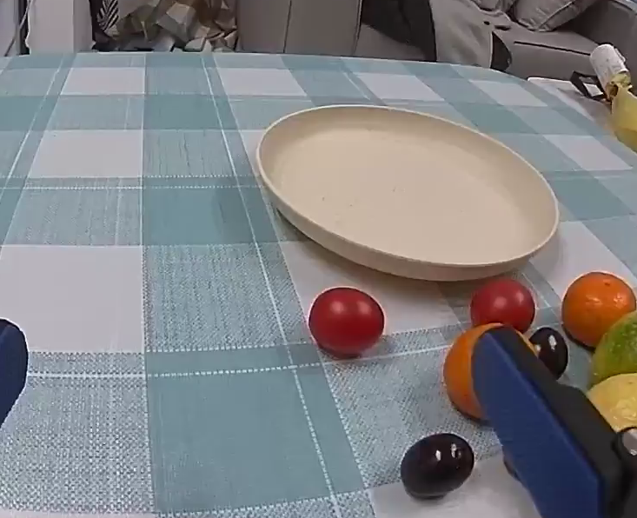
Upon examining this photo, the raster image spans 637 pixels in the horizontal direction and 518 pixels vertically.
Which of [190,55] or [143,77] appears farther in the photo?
[190,55]

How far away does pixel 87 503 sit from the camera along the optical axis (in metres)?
0.157

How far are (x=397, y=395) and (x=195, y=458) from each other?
0.287 feet

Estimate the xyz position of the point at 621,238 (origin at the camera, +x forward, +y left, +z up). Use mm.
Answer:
(353, -227, 6)

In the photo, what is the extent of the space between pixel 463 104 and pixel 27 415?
1.612 feet

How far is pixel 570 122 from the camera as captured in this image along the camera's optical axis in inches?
21.32

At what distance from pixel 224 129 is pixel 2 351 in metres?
0.331

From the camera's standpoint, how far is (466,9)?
1257 millimetres

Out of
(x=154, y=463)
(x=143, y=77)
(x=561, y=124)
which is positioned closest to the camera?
(x=154, y=463)

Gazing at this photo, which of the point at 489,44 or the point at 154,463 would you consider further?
the point at 489,44

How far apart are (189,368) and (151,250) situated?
83mm

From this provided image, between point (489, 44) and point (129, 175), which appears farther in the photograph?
point (489, 44)

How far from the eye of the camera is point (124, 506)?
0.527 feet

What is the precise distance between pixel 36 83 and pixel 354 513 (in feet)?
1.477

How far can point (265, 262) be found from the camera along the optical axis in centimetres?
28.0

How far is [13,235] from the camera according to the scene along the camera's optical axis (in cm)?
25.8

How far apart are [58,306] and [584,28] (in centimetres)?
198.7

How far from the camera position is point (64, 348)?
0.209 meters

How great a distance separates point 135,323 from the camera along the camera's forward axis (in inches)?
9.04

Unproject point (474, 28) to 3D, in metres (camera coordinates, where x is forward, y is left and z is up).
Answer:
(1.248, -0.421, 0.576)

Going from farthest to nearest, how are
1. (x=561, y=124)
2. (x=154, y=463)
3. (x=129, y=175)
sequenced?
(x=561, y=124)
(x=129, y=175)
(x=154, y=463)

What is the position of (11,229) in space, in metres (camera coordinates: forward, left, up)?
(0.262, 0.169, 0.012)

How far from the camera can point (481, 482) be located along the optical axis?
0.190 meters
